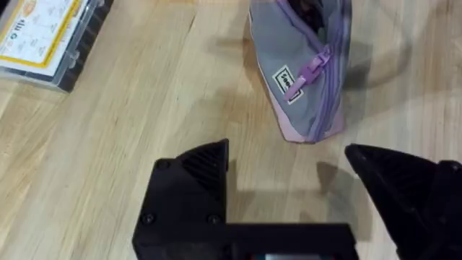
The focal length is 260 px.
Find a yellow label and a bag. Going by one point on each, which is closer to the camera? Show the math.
Yellow label: at (43, 36), depth ≈ 36.1 cm
Bag: at (289, 50), depth ≈ 28.0 cm
Compare the depths: 28.0 < 36.1
Answer: bag
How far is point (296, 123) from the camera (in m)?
0.287
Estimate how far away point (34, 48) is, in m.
0.357
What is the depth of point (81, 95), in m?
0.370
